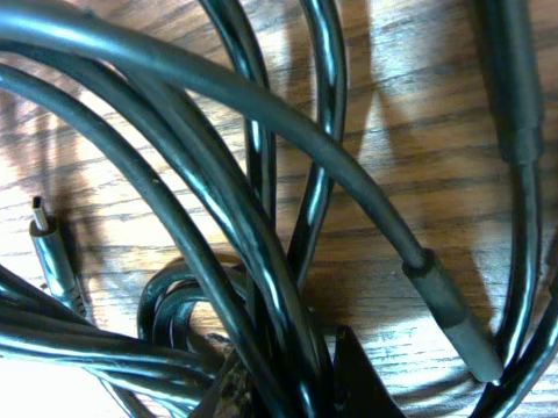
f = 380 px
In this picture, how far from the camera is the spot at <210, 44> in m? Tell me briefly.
Looks like 0.077 meters.

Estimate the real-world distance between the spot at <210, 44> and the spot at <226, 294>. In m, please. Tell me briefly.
~0.050 meters

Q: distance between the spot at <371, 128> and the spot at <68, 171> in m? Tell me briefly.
Around 0.083 meters.

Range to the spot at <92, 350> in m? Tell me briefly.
It's about 0.097 meters away.

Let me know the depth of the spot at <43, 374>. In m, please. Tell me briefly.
Looks like 0.162 meters.

